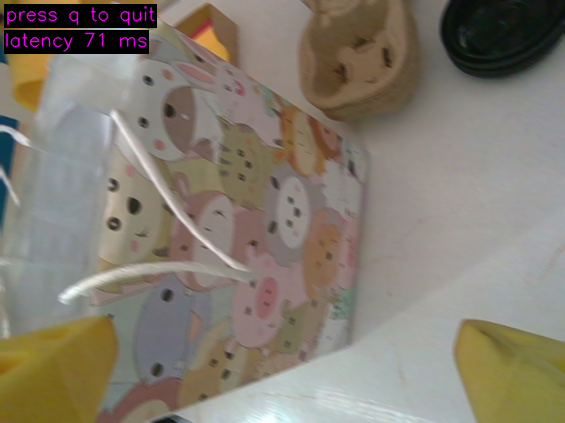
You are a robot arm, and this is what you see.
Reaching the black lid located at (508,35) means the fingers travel 18.3 centimetres right, 7.5 centimetres up and 25.1 centimetres forward.
